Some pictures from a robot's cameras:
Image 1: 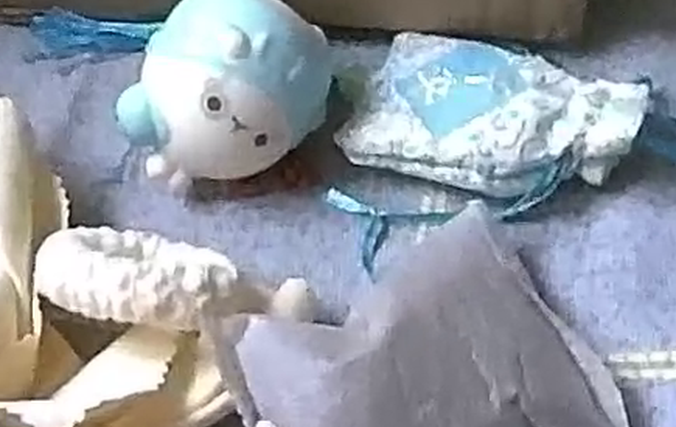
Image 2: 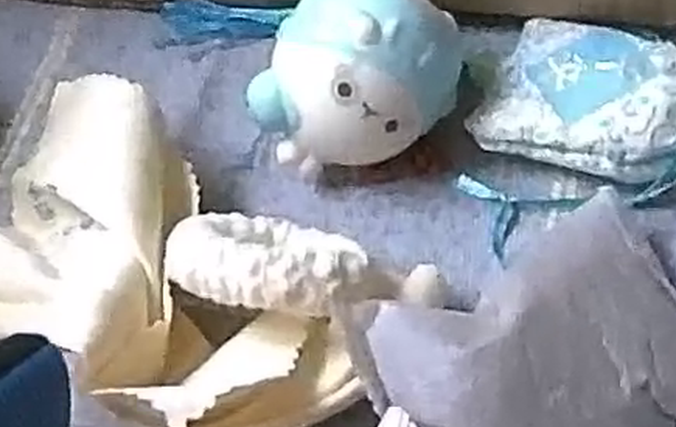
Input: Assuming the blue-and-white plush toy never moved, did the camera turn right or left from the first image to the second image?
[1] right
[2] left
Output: [2]
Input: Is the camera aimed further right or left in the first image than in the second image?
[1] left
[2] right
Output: [2]
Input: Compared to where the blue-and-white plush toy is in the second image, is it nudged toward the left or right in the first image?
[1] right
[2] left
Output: [2]
